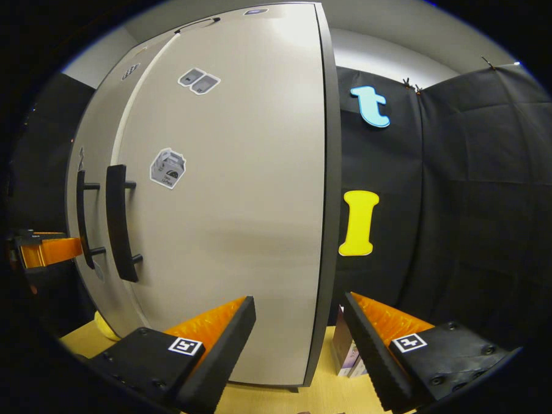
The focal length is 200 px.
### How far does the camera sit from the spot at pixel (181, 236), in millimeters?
202 millimeters

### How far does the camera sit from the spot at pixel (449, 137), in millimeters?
577 millimeters

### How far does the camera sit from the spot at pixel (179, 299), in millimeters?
208 millimeters

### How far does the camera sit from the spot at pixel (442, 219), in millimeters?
632 millimeters

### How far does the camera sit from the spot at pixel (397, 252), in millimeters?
792 millimeters

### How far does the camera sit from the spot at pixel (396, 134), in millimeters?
753 millimeters

